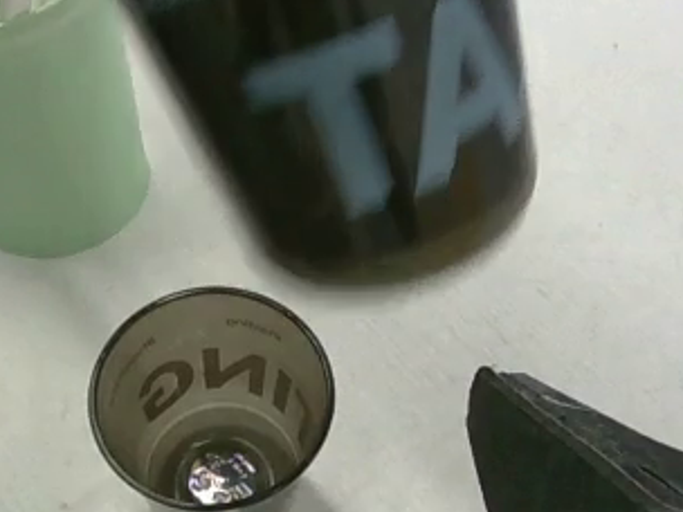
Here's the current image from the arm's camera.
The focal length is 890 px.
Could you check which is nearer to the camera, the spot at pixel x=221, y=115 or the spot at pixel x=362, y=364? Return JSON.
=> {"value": "spot at pixel x=221, y=115"}
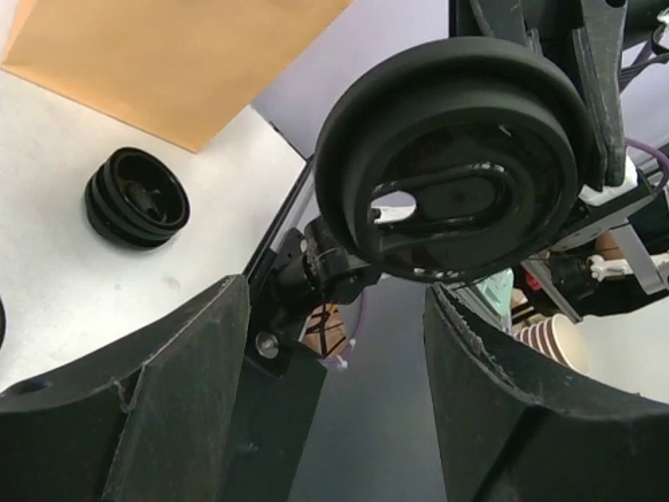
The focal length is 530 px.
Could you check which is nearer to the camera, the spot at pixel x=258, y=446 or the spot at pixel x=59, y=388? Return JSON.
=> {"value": "spot at pixel x=59, y=388"}
